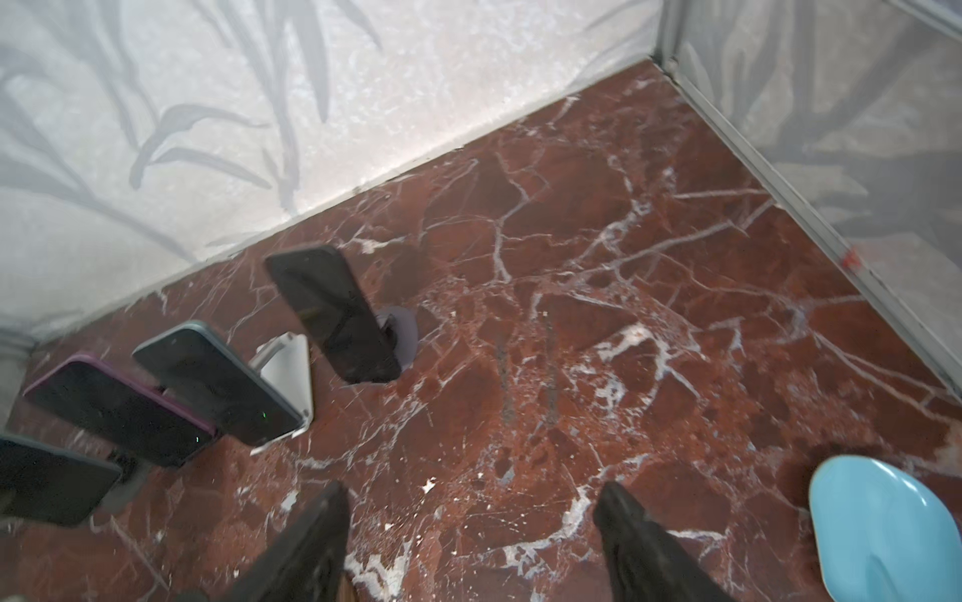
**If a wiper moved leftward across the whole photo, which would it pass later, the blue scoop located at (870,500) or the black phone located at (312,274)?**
the black phone

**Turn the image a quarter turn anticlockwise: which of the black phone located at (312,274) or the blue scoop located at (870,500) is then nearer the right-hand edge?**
the blue scoop

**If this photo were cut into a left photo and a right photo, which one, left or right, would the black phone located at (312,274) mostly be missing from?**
right

